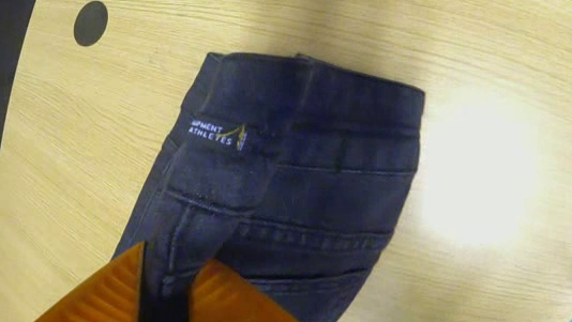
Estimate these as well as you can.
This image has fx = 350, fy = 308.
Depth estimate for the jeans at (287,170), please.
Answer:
Close to 7.8 in.
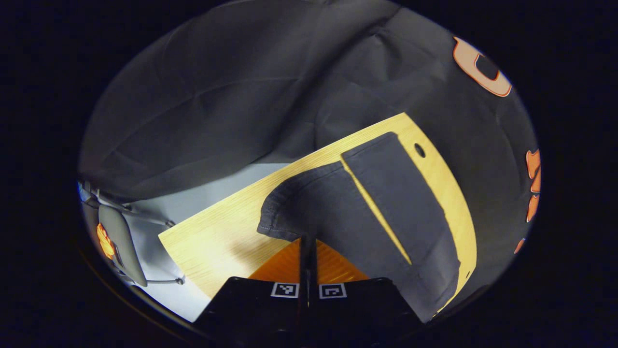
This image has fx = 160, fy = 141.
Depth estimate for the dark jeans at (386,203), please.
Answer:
Close to 11.3 in.
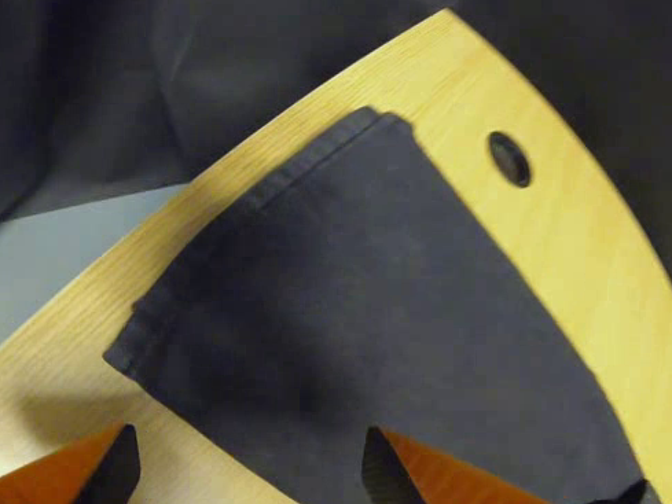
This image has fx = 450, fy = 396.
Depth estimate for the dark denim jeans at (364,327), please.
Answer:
Close to 10.4 in.
